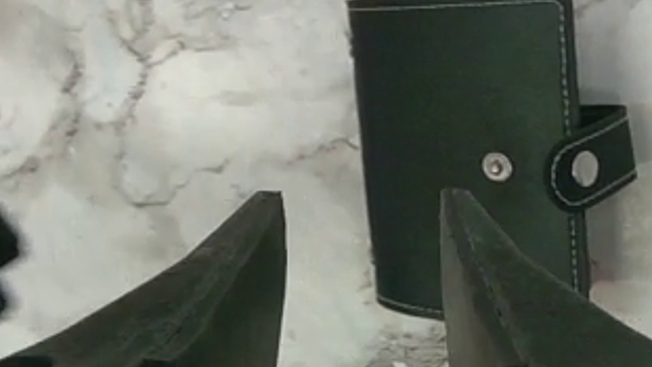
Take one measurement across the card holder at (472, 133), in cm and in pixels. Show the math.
Real size ≈ 8.5 cm
Edge pixels: (363, 162), (630, 134)
Apparent size = √((630 - 363)² + (162 - 134)²) = 268 px
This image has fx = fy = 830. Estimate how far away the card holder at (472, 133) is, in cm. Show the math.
Distance from the camera = focal length · real size / apparent size = 830 · 8.5 / 268 = 26.3 cm
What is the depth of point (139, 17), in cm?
32.3
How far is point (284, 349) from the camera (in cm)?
32.2
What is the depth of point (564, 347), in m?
0.079
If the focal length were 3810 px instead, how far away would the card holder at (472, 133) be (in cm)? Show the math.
Distance from the camera = focal length · real size / apparent size = 3810 · 8.5 / 268 = 120.8 cm
